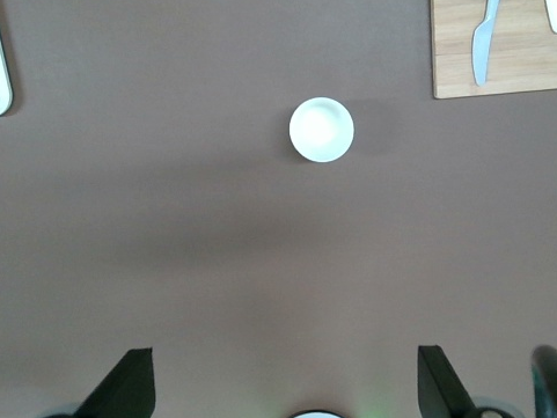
Q: Tell me how far into the scene the surface at (131,344) sits, measured from the camera.
A: roughly 72.6 centimeters
Q: Tell me how far into the scene the surface at (116,95) sits, measured from the camera.
A: roughly 62.1 centimeters
Q: Tell me how far into the scene the surface at (193,287) sits, measured from the camera.
A: roughly 68.9 centimeters
Q: Tell me how far into the scene the surface at (247,351) sits, measured from the camera.
A: roughly 71.1 centimeters
Q: Tell me how far into the scene the surface at (183,374) sits, measured from the camera.
A: roughly 73.3 centimeters
